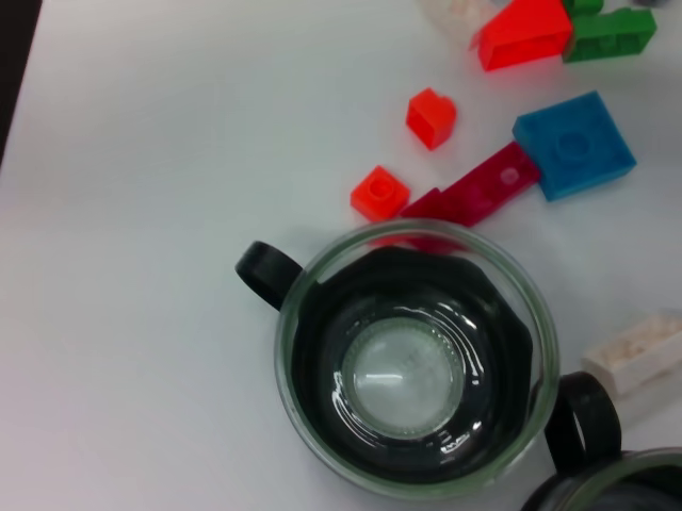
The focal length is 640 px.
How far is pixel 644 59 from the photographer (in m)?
0.255

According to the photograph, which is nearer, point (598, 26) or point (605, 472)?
point (605, 472)

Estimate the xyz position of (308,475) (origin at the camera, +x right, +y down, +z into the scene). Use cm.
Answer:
(-1.2, 6.8, 20.5)

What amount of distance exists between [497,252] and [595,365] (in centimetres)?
5.4

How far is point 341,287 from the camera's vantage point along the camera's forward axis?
20.1 centimetres

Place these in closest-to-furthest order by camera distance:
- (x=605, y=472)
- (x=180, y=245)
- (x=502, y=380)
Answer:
1. (x=605, y=472)
2. (x=502, y=380)
3. (x=180, y=245)

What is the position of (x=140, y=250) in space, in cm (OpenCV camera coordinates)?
(-7.3, -0.3, 22.8)

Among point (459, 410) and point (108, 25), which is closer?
point (459, 410)

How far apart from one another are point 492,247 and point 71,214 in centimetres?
14.7

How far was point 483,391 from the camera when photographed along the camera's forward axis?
0.667 feet

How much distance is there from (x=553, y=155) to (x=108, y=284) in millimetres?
162

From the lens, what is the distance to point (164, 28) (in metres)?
0.258

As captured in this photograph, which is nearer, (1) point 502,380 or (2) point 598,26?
(1) point 502,380

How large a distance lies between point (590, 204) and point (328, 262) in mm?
105

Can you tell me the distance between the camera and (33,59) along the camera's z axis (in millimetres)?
253

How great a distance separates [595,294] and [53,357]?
0.604ft

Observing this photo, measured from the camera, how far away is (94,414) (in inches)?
8.26

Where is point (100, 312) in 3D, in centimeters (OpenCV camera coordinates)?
(-8.4, 1.8, 22.1)

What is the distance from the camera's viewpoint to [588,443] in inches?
7.07

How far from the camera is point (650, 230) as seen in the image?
23.3 centimetres

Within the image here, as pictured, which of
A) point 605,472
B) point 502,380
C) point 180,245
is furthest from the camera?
point 180,245

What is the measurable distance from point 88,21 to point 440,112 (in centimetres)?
14.4

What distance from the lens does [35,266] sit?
0.226 meters
